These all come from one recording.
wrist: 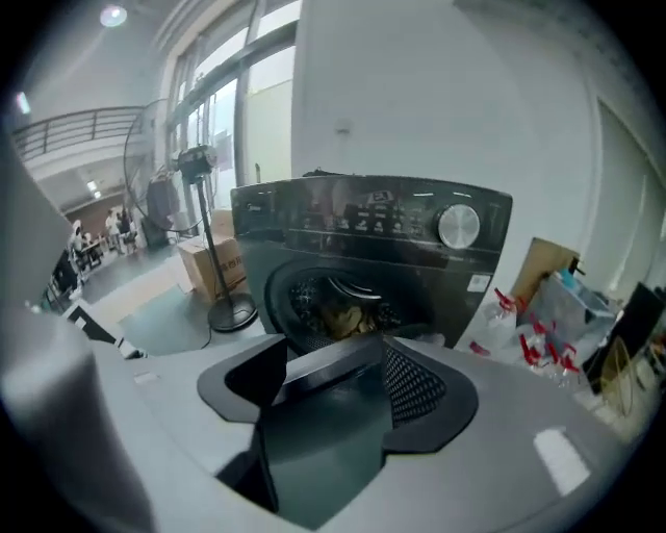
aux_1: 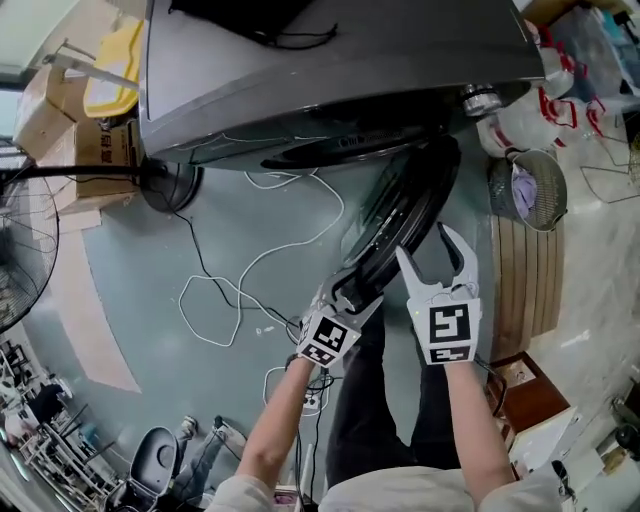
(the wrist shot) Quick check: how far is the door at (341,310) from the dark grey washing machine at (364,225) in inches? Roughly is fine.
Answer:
22 in.
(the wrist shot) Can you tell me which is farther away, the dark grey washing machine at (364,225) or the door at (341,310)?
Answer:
The door.
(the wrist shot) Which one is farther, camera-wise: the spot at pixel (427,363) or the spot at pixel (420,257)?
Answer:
The spot at pixel (420,257).
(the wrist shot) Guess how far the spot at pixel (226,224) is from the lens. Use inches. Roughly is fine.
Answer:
47 in.
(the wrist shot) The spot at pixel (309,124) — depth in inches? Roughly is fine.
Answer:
32 in.
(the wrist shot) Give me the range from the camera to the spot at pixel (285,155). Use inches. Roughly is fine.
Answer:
49 in.
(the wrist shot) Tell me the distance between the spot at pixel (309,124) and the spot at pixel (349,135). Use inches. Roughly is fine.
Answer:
11 in.
